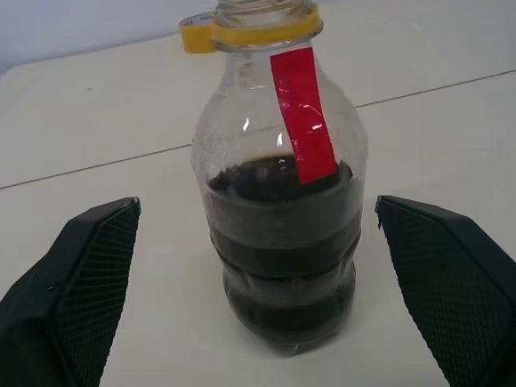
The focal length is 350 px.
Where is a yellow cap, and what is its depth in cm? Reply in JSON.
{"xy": [289, 31], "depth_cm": 10.4}
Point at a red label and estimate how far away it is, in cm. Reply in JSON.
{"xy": [294, 68], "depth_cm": 10.8}
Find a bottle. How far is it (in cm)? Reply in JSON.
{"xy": [281, 229], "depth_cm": 12.4}
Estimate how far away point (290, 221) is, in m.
0.122
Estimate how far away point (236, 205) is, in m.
0.125
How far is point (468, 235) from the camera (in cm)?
7.0
